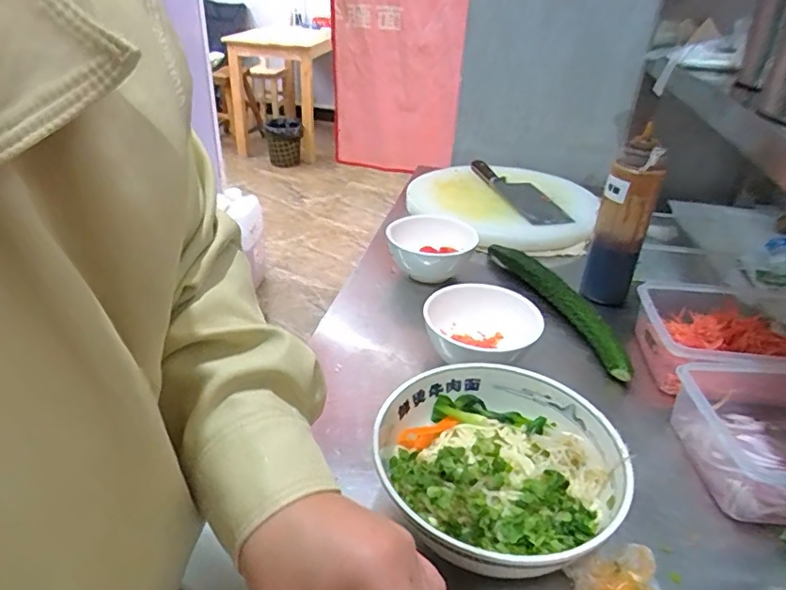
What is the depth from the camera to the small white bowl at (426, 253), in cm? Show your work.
Opposite edges: (387, 242), (479, 242)
True span across the line of sight ≈ 14.2 cm
Span in pixels = 479 − 387 = 92 px
Focal length ≈ 540 px
Depth = focal length × true span / span in pixels = 540 × 14.2 / 92 = 83.3 cm
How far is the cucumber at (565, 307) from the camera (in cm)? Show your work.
Opposite edges: (497, 245), (631, 378)
True span across the line of sight ≈ 26.4 cm
Span in pixels = √((631 − 497)² + (378 − 245)²) = 189 px
Depth = focal length × true span / span in pixels = 540 × 26.4 / 189 = 75.4 cm
